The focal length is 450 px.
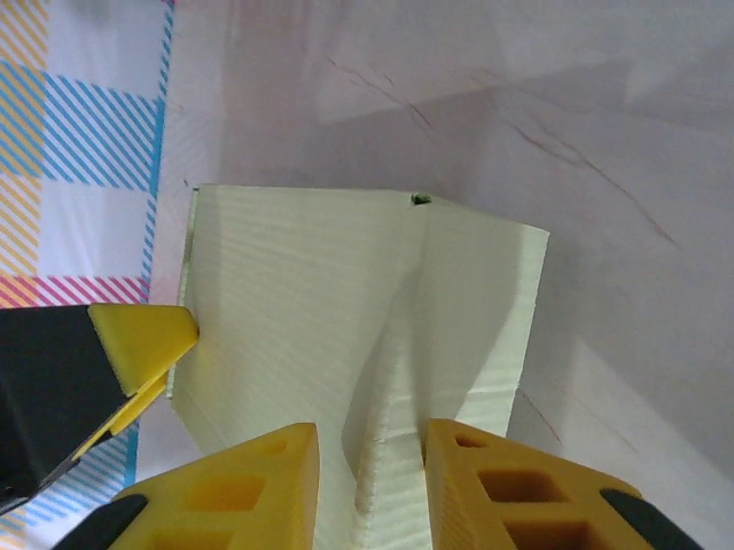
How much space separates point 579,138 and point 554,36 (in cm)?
2.9

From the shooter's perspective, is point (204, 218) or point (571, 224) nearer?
point (571, 224)

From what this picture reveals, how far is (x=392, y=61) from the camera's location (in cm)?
16.2

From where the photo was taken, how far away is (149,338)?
0.553 feet

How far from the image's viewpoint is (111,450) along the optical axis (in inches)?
19.14

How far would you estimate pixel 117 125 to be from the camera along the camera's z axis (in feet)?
1.381

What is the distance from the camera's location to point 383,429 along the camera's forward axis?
9.0 centimetres

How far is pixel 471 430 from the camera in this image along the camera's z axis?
0.083 m

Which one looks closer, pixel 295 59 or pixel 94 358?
pixel 94 358

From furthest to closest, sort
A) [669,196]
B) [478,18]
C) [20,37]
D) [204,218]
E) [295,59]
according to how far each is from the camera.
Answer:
[20,37]
[295,59]
[204,218]
[478,18]
[669,196]

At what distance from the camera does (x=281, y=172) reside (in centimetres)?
22.1

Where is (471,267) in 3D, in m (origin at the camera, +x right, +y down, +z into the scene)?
(0.024, -0.002, 0.097)

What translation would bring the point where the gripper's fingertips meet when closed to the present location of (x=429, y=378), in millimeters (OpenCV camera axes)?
(13, -13, 2)

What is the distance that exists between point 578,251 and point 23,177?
44.8 centimetres

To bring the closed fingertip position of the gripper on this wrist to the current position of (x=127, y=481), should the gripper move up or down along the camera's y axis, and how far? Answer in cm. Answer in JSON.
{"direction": "down", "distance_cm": 19.7}

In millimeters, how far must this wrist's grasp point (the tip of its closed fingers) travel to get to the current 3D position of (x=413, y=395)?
14

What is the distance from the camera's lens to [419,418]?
0.095 meters

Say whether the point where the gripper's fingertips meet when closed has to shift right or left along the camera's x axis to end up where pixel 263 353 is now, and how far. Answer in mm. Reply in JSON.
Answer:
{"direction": "left", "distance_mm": 31}

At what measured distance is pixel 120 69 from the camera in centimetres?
41.2

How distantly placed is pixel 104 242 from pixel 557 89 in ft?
1.447

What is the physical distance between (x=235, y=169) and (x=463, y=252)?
0.657 ft

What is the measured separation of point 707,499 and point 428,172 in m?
0.110

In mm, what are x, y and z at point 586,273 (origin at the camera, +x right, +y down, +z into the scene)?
(55, -1, 109)

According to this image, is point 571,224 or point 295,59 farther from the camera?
point 295,59

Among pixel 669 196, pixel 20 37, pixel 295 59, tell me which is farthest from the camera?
pixel 20 37

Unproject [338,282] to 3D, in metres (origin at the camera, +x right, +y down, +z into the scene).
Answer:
(-0.005, 0.001, 0.107)

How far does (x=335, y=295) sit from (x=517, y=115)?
72 mm
